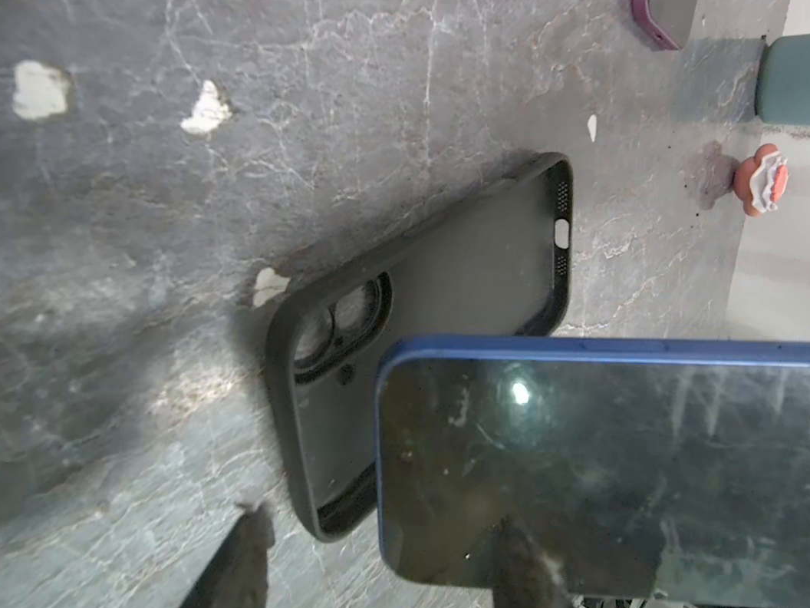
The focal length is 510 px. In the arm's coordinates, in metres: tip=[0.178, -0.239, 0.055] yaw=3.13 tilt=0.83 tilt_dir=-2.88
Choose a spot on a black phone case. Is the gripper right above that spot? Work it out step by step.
Black phone case: pixel (474, 273)
Spot straight below the gripper: (234, 430)
Error right in the picture ≈ 0.096 m
Error up in the picture ≈ 0.016 m
Picture right, in the arm's axes = (cos(yaw), sin(yaw)) = (cos(3.13), sin(3.13)) = (-1.000, 0.012)
Picture up, in the arm's axes = (-sin(yaw), cos(yaw)) = (-0.012, -1.000)
Move = error right · picture right + error up · picture up = 0.096 · (-1.000, 0.012) + 0.016 · (-0.012, -1.000) = (-0.096, -0.015) m
Goal = tip + move = (0.178, -0.239) + (-0.096, -0.015) = (0.082, -0.254) m
Distance to move = √((-0.096)² + (-0.015)²) = 0.097 m
Lined up (within 0.02 m)? 0.097 ≥ 0.02, so no
